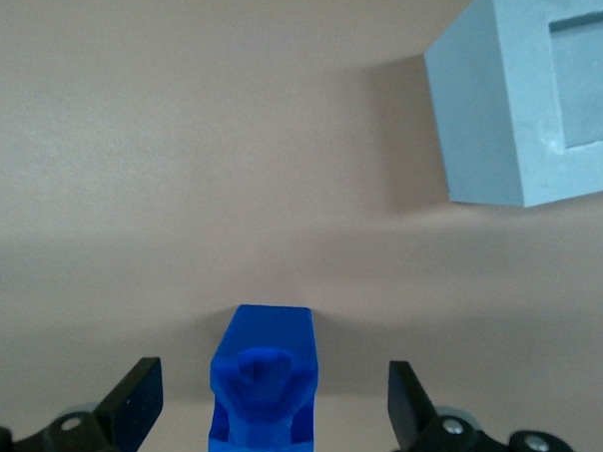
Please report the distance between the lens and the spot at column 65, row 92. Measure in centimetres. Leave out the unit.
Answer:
22.3
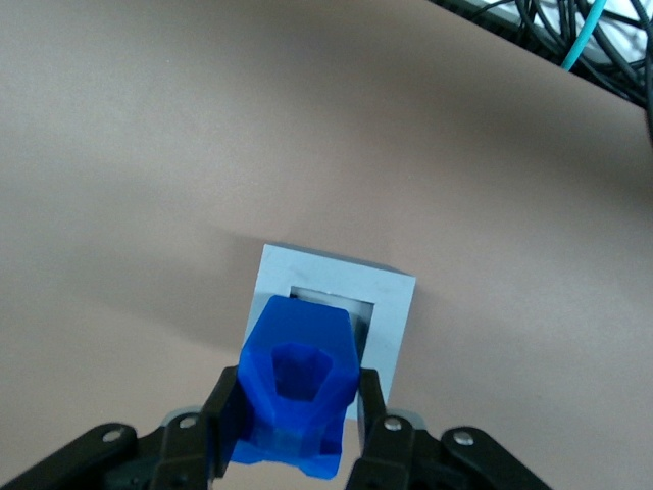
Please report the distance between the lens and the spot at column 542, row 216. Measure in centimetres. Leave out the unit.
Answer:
31.3
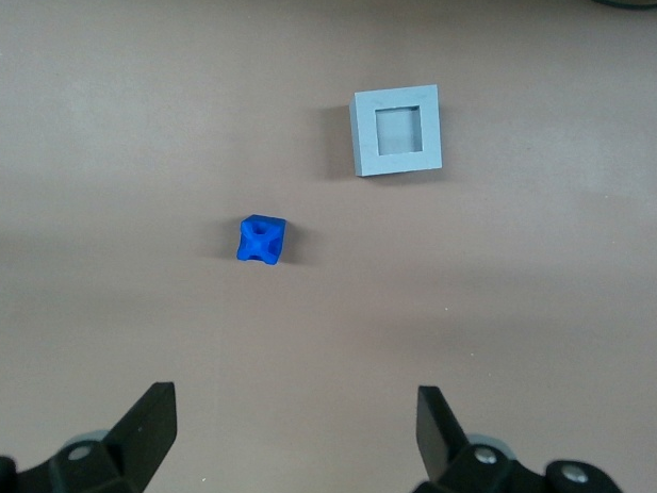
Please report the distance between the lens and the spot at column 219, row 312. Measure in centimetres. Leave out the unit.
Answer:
55.8
